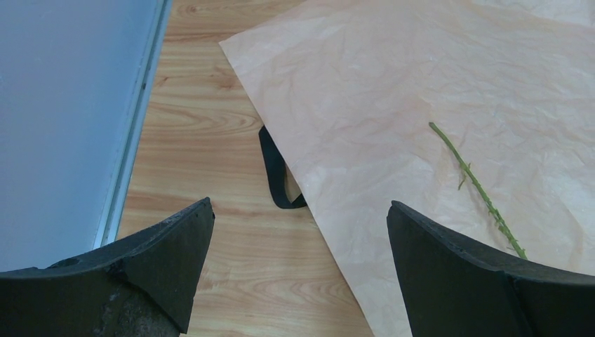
(1) For this image, is the camera closer to point [156, 277] or not, when compared with point [105, 114]? Yes or no?
Solution: Yes
(2) Hey, which is nearer the camera, point [105, 111] or point [253, 293]?
Solution: Looking at point [105, 111] and point [253, 293], what sits nearer the lens is point [253, 293].
(3) Point [537, 177] to point [379, 299], how far (inches)?
Solution: From point [537, 177] to point [379, 299] it is 9.2 inches.
(4) closest to cam between point [379, 299] and point [556, 92]?
Solution: When point [379, 299] and point [556, 92] are compared by distance to the camera, the closer is point [379, 299].
(5) Between point [556, 92] and point [253, 293], how far is it (inches)?
Solution: The vector from point [253, 293] to point [556, 92] has a length of 17.7 inches.
(6) What's the straight distance from point [156, 277] over to point [105, 114] (inches)?
Solution: The straight-line distance between point [156, 277] and point [105, 114] is 15.9 inches.
(7) What distance is point [537, 177] from the camera at (inches)?
Solution: Point [537, 177] has a depth from the camera of 13.9 inches.
